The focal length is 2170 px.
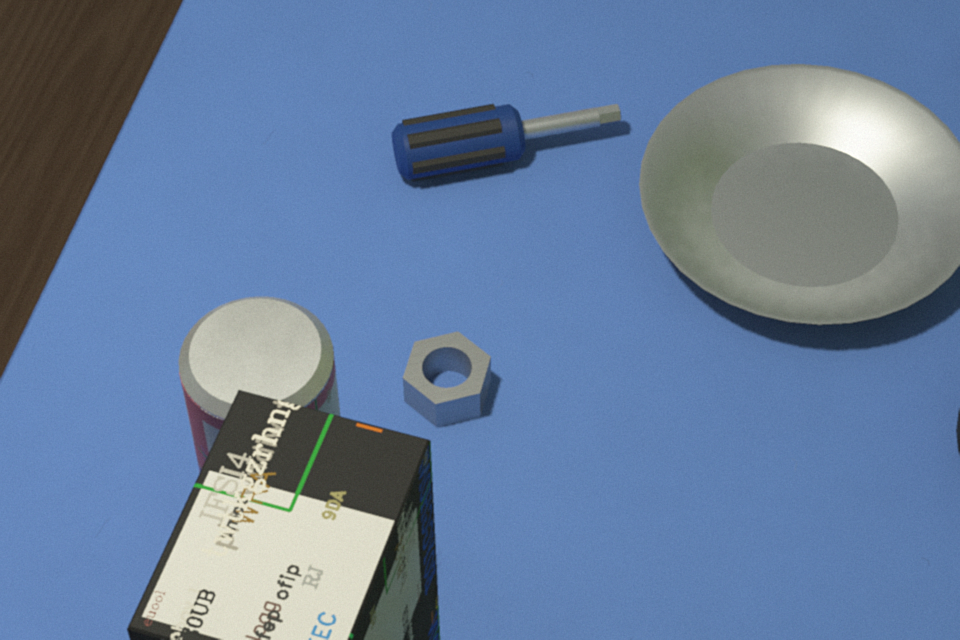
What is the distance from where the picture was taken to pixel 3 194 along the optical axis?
1812mm

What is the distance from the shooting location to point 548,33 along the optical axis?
1010 mm

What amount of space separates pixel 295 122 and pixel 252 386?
27.4cm

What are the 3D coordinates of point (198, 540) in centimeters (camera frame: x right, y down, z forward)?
(-8.5, 6.7, 65.4)

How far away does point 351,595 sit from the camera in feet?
2.107

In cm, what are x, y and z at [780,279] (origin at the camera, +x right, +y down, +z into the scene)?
(12.7, -1.7, 91.8)

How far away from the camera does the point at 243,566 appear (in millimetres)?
649

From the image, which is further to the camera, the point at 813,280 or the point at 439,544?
the point at 813,280

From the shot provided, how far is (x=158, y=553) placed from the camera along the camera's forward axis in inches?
33.27

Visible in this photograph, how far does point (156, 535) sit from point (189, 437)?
0.047m

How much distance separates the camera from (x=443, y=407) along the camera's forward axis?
86.9cm

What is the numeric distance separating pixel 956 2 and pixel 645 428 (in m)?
0.287

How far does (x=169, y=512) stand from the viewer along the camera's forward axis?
856 millimetres

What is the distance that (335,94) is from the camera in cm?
98.8

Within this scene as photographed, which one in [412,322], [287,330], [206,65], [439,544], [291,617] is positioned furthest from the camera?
[206,65]

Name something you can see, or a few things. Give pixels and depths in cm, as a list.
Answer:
- nut (447,359): 88.9 cm
- plate (805,193): 94.6 cm

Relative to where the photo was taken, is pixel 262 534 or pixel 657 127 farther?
pixel 657 127

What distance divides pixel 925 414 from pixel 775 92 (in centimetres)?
17.1
